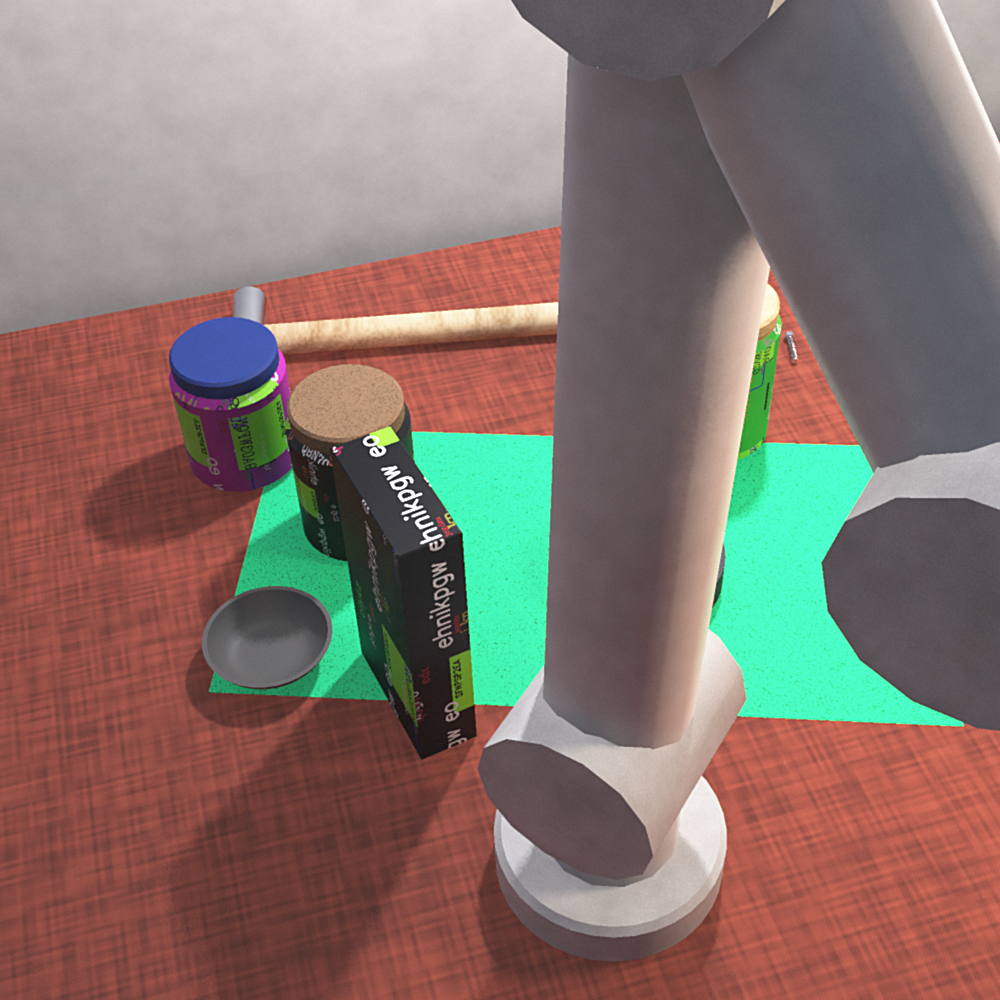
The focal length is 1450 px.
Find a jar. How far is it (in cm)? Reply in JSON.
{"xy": [232, 403], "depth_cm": 98.7}
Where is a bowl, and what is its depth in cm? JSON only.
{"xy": [267, 637], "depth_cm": 95.0}
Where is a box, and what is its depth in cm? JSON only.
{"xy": [407, 589], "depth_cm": 77.2}
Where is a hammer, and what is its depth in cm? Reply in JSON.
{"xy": [399, 326], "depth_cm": 114.3}
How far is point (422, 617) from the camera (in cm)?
79.3
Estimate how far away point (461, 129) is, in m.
1.426
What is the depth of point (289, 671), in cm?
93.0
